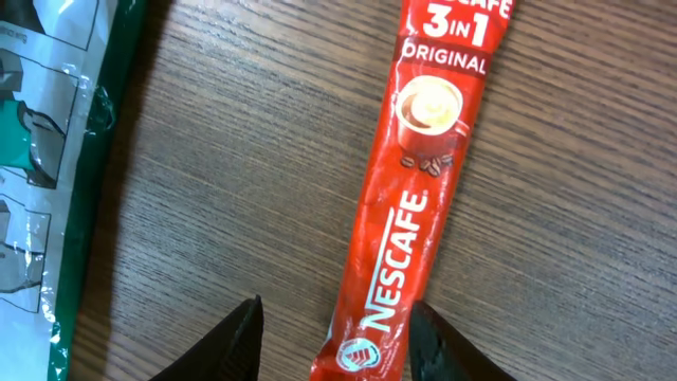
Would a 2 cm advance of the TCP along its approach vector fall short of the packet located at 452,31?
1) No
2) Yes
2
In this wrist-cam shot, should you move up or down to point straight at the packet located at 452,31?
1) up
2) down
1
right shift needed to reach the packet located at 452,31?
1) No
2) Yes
2
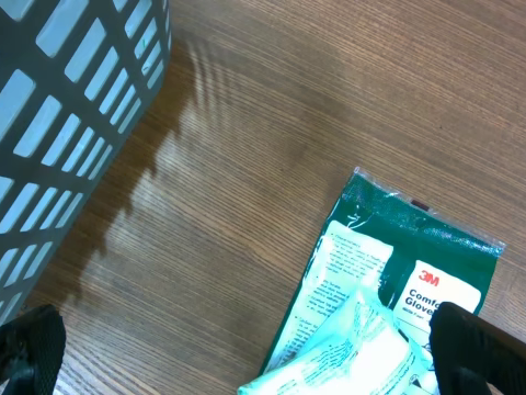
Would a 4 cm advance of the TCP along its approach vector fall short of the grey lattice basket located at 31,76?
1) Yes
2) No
1
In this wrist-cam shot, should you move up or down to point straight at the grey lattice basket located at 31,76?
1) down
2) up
2
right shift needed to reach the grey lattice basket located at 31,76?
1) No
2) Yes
1
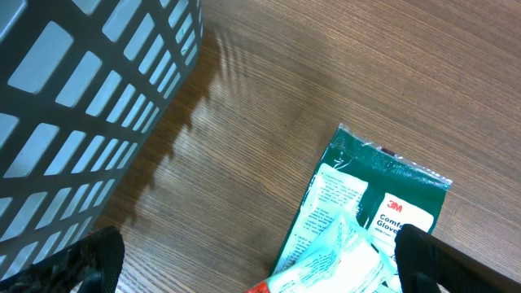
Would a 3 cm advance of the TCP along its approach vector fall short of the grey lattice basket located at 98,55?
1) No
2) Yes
2
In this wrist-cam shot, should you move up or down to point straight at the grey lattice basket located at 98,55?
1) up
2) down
1
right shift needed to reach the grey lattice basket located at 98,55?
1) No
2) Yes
1
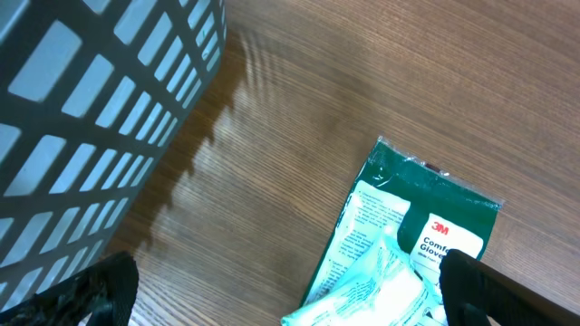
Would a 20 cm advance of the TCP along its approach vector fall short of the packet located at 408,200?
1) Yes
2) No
2
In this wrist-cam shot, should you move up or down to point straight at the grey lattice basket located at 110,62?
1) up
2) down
1
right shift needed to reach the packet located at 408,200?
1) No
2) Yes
2
